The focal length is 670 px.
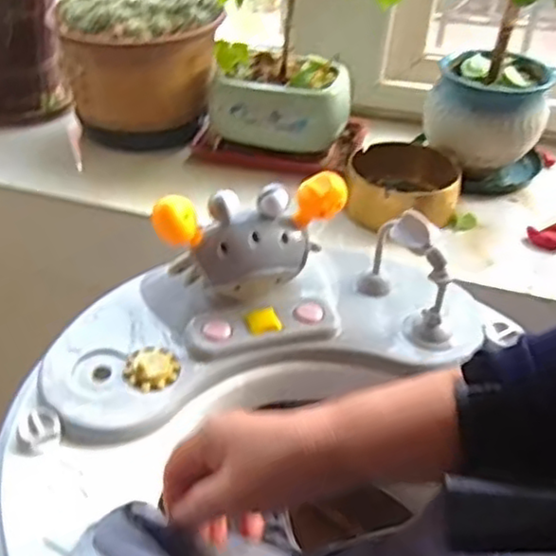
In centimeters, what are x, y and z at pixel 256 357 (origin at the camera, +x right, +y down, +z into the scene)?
(-2.0, 6.9, 58.6)

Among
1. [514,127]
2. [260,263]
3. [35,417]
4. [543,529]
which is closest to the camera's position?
[543,529]

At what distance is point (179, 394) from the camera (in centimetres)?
55.5

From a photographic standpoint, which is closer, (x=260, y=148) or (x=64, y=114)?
(x=260, y=148)

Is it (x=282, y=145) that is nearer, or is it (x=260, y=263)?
(x=260, y=263)

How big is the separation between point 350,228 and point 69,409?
50.1cm

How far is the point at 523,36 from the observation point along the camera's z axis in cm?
114.2

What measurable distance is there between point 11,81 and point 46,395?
2.267 feet

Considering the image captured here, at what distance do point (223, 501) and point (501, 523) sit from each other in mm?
152

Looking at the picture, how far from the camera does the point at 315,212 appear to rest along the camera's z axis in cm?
60.0

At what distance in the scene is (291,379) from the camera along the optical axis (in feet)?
1.933

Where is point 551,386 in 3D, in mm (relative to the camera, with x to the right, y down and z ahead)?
(132, 54, 354)

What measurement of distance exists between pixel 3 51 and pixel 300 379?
74.7 centimetres

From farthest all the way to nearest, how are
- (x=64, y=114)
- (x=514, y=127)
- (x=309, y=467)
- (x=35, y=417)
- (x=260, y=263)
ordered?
(x=64, y=114) → (x=514, y=127) → (x=260, y=263) → (x=35, y=417) → (x=309, y=467)

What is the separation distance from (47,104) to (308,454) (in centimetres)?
89.6

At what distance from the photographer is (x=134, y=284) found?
0.651 metres

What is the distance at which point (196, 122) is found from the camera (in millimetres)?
1008

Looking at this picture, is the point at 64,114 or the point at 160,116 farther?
the point at 64,114

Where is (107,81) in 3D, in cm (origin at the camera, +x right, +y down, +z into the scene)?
(-24.0, -27.6, 92.8)

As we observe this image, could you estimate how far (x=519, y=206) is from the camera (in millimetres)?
950

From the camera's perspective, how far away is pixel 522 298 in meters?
0.789

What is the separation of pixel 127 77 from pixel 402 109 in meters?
0.424

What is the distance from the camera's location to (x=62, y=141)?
46.20 inches
